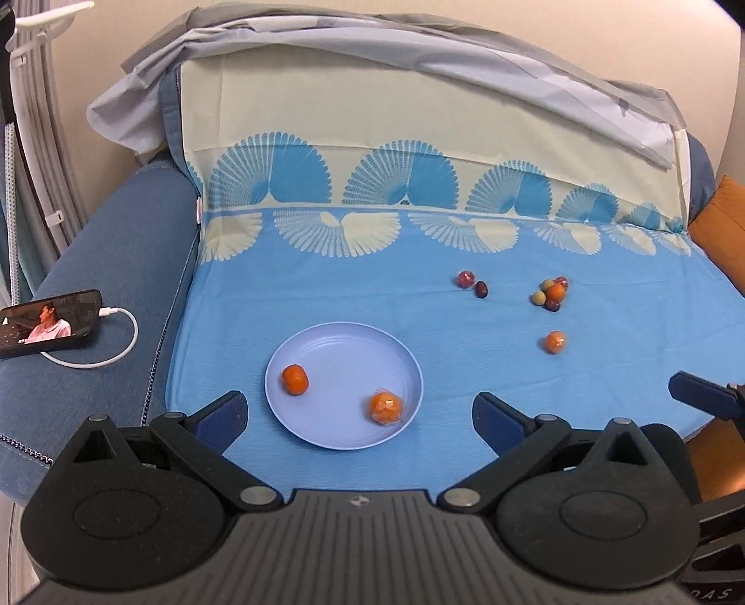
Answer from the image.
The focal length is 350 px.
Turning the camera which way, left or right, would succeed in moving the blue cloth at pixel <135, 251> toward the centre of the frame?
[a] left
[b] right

a

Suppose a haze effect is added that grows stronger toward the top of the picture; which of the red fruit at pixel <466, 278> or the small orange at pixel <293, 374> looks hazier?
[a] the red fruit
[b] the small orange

a

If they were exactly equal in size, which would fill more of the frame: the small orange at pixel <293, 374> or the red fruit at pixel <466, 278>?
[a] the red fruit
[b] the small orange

b

